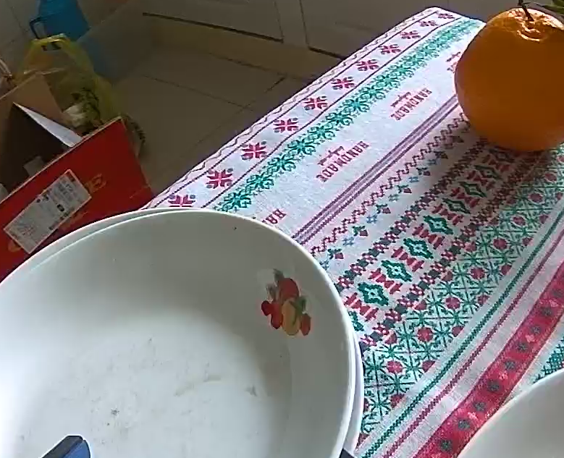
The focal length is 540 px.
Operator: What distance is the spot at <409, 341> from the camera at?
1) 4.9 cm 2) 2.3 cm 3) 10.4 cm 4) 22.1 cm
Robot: 4) 22.1 cm
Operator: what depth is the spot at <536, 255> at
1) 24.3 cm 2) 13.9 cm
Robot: 1) 24.3 cm
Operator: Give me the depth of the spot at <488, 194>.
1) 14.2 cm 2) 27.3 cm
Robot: 2) 27.3 cm
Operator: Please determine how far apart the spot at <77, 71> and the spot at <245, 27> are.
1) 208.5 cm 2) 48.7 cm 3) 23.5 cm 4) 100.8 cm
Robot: 2) 48.7 cm
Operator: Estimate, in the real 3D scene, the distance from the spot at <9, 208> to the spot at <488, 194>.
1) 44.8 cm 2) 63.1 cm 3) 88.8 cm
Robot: 2) 63.1 cm
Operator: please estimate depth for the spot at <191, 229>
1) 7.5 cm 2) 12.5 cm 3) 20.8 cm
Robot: 3) 20.8 cm
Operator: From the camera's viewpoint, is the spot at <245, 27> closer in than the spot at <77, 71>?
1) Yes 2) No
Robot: 2) No
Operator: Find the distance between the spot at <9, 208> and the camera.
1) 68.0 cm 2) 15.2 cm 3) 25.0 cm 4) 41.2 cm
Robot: 1) 68.0 cm
